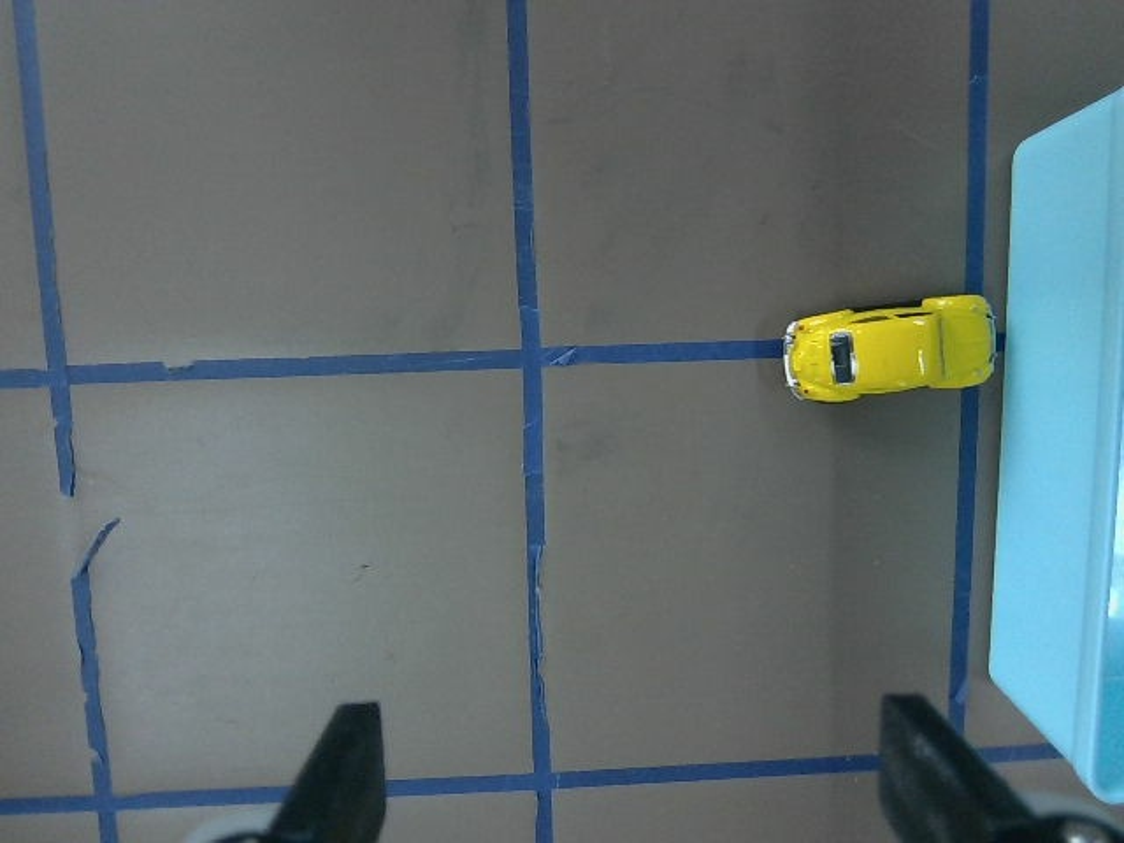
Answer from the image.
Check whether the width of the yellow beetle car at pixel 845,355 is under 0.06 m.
Yes.

